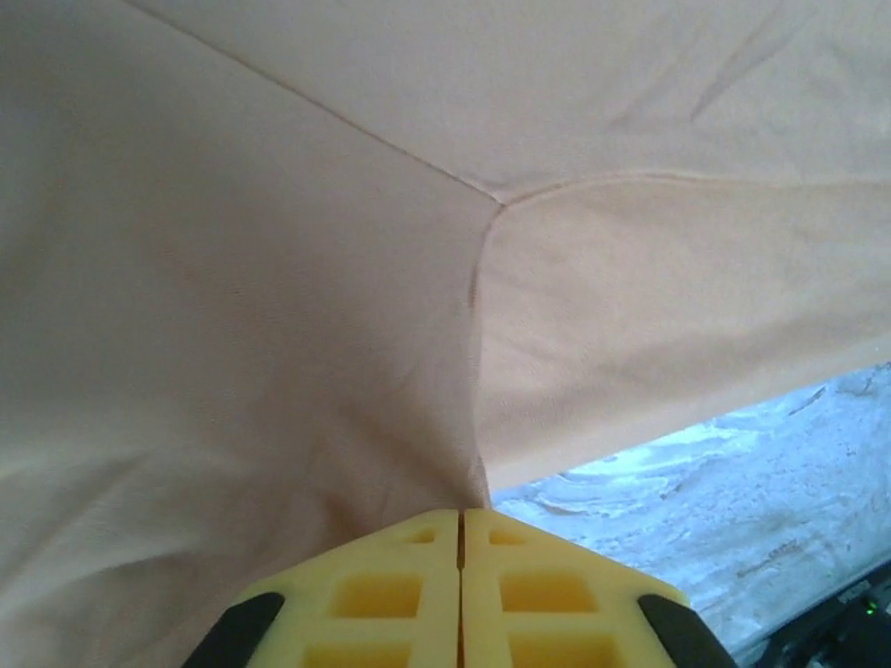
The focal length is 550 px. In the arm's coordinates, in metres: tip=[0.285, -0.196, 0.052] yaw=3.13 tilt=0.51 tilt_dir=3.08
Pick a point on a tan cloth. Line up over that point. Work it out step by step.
Tan cloth: pixel (255, 295)
Spot straight below the gripper: (380, 428)
Error right in the picture ≈ -0.020 m
Error up in the picture ≈ 0.035 m
Picture right, in the arm's axes = (cos(yaw), sin(yaw)) = (cos(3.13), sin(3.13)) = (-1.000, 0.012)
Picture up, in the arm's axes = (-sin(yaw), cos(yaw)) = (-0.012, -1.000)
Move = error right × picture right + error up × picture up = -0.020 × (-1.000, 0.012) + 0.035 × (-0.012, -1.000) = (0.020, -0.035) m
Target = tip + move = (0.285, -0.196) + (0.020, -0.035) = (0.305, -0.231) m
Distance to move = √(0.020² + (-0.035)²) = 0.040 m
Lined up before the move (within 0.02 m)? 0.040 ≥ 0.02, so no
